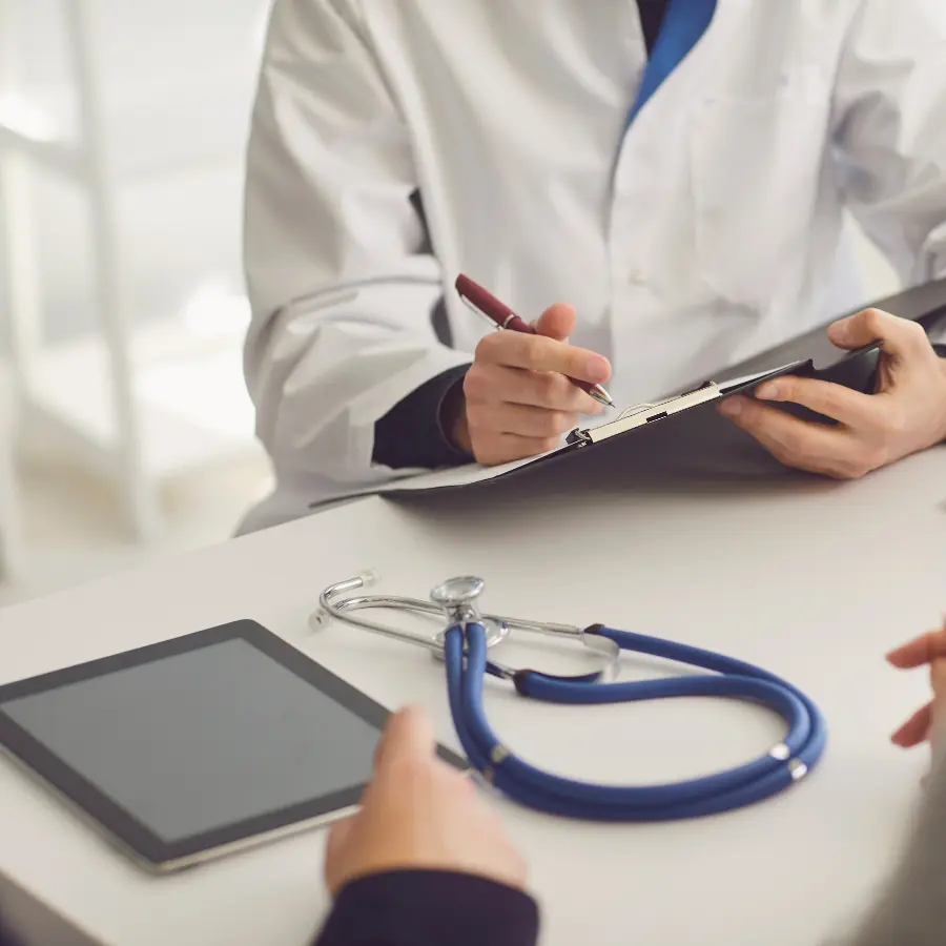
How far back from the lens is the red ballpoint pen at (513, 326)? Give it in metres. Answer in a sentence. -> The red ballpoint pen at (513, 326) sits 1.43 m from the camera.
Measure how much further back the lab coat pocket at (756, 191) is relative to the metal clipboard clip at (645, 415). Give it in metres. Answer in a sentence. -> The depth of the lab coat pocket at (756, 191) exceeds that of the metal clipboard clip at (645, 415) by 0.43 m.
Tell me the distance between the surface at (698, 220) and the red ballpoint pen at (513, 326). Give it in metres. Answer in a sentence. -> The surface at (698, 220) and the red ballpoint pen at (513, 326) sit about 0.34 m from each other.
Between the surface at (584, 801) and the surface at (296, 431), how much farther out is the latter? Give it in metres. Answer in a sentence. -> The offset in depth of the surface at (296, 431) relative to the surface at (584, 801) is 0.54 m.
Give me the range from the camera to the surface at (338, 785). Give it in metres. Answer in a sentence. -> In camera coordinates, the surface at (338, 785) has a depth of 1.07 m.
How far apart are the lab coat pocket at (756, 191) and the metal clipboard clip at (645, 415) in real space, point to point? Give it in metres. Answer in a sentence. -> distance from the lab coat pocket at (756, 191) to the metal clipboard clip at (645, 415) is roughly 0.49 m
Tell me how far it is between the surface at (296, 431) and the surface at (584, 801). Give it in metres. Answer in a sentence. -> The real-world distance between the surface at (296, 431) and the surface at (584, 801) is approximately 0.61 m.
How far is the surface at (698, 220) from me, looking through this camera? Give it in metres. Answer in a sentence. -> The surface at (698, 220) appears at a camera distance of 1.72 m.
